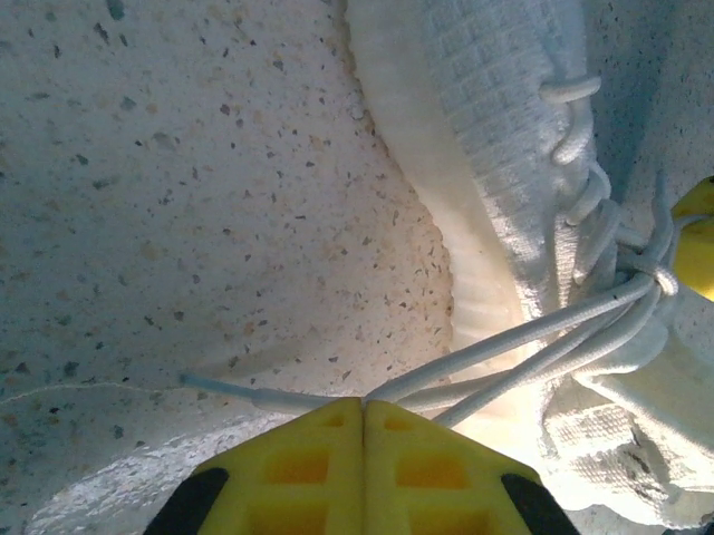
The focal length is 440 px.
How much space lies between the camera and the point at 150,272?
100 millimetres

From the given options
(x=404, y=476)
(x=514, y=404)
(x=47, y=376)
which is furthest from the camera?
(x=514, y=404)

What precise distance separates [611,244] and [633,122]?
159mm

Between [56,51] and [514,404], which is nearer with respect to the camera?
[56,51]

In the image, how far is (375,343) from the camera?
14.2 centimetres

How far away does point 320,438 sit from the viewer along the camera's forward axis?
0.073m

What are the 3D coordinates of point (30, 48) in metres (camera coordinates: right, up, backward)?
(-0.064, 0.043, -0.084)

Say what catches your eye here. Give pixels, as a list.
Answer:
- lace (524, 340)

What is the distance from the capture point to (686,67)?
0.884 feet

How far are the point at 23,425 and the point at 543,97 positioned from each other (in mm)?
139

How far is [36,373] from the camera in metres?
0.089

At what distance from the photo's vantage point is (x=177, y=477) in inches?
4.25

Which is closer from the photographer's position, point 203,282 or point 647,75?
point 203,282

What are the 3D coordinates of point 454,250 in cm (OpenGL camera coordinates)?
(3.3, 0.6, -14.5)

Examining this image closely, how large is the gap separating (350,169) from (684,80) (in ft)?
0.866

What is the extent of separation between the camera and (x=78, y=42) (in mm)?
88

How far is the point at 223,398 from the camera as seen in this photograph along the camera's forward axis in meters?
0.113

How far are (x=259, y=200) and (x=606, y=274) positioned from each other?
0.316 ft
